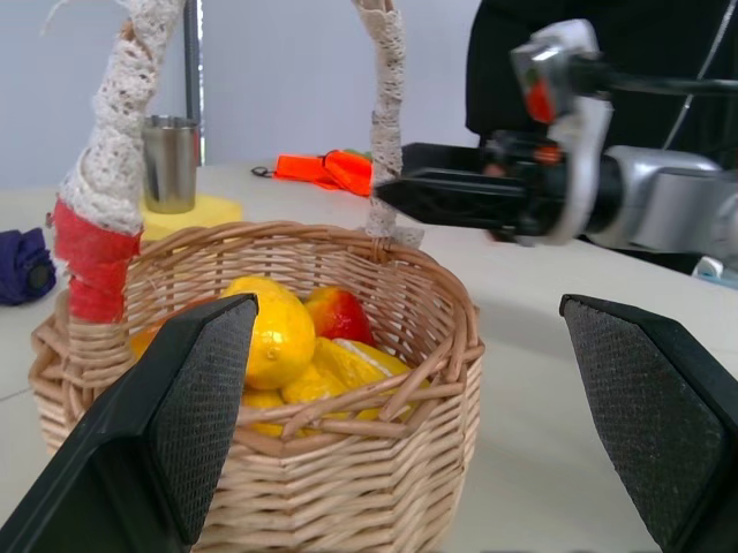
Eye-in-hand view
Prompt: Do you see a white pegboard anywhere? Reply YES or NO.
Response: NO.

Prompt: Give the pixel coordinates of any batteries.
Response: No batteries in this image.

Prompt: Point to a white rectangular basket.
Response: Not visible.

